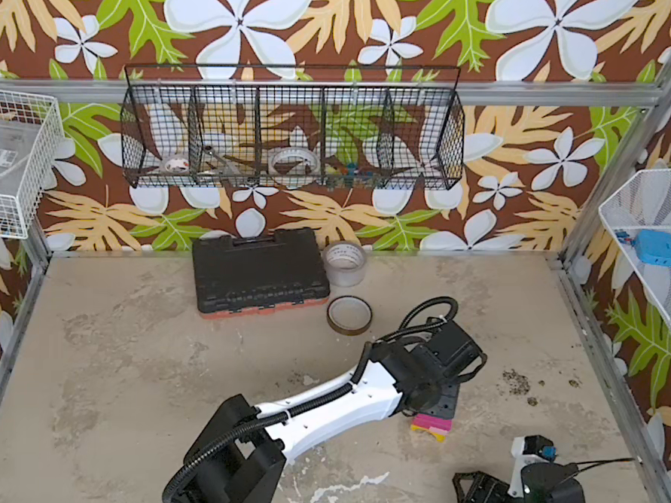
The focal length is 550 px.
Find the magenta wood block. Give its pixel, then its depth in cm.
(442, 425), 91.4 cm
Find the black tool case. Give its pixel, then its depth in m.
(280, 269), 1.154 m
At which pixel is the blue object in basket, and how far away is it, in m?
(657, 246), 0.873 m
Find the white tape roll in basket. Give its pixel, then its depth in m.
(282, 160), 0.994 m
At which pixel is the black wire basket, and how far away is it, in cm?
(287, 126), 98.7 cm
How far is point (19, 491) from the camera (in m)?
0.895
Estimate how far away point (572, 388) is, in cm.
102.5
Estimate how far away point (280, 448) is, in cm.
55.8
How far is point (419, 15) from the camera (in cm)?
86.3
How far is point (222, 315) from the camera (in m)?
1.093
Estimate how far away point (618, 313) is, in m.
1.107
